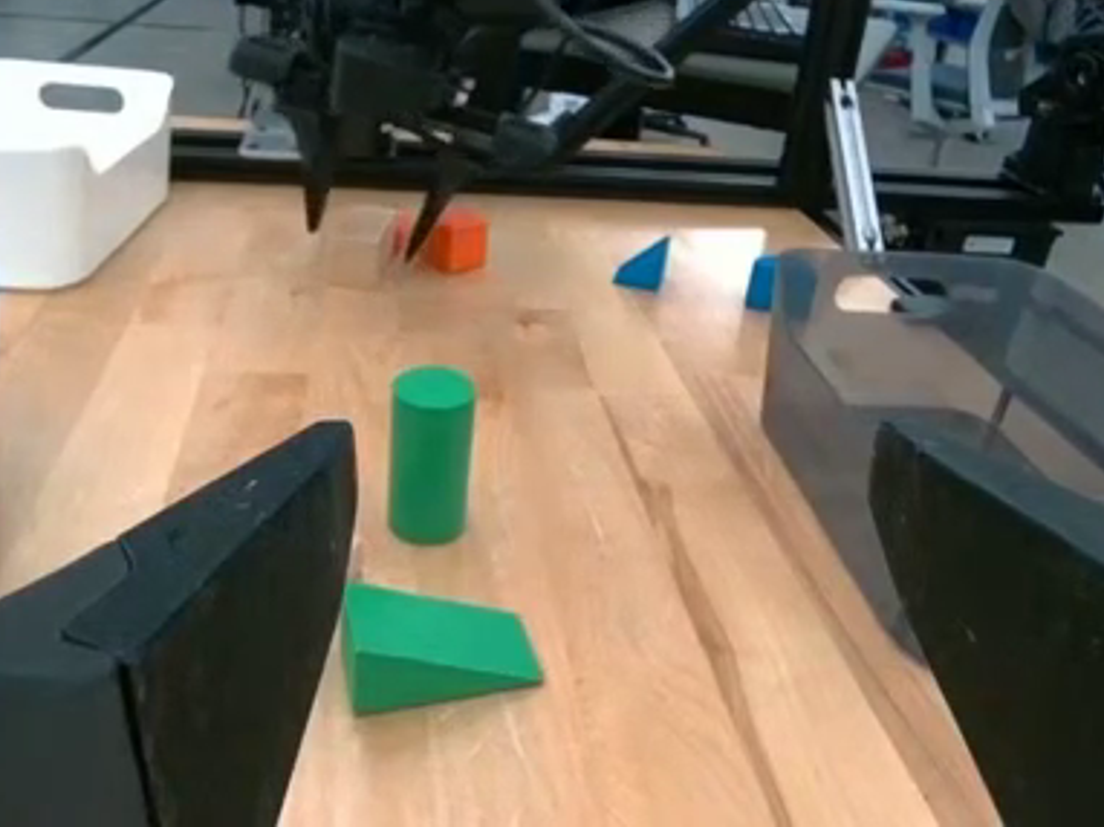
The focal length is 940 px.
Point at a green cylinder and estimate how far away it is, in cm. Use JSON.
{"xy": [434, 391], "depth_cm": 32.9}
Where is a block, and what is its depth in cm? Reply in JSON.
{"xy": [434, 652], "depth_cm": 27.7}
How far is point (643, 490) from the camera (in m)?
0.39
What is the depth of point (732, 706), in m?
0.29
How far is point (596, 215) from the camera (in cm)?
69.5
